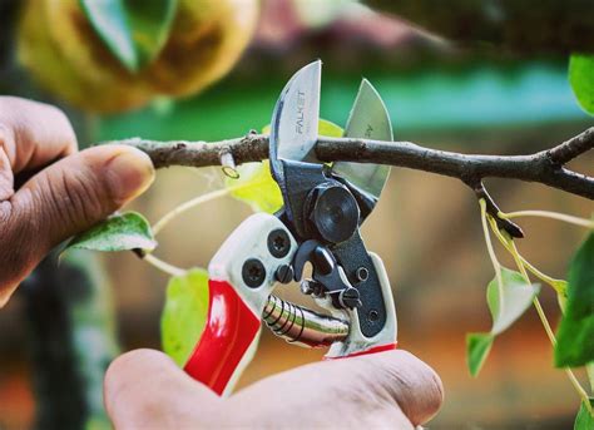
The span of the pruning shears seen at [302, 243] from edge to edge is 5.9 centimeters.
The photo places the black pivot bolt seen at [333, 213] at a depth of 53.3 centimeters.
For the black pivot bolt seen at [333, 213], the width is 2.2 centimeters.
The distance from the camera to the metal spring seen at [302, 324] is 52.1 centimeters.
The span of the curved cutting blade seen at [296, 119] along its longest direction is 4.7 centimeters.
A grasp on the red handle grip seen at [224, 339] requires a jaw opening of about 2.0 centimeters.
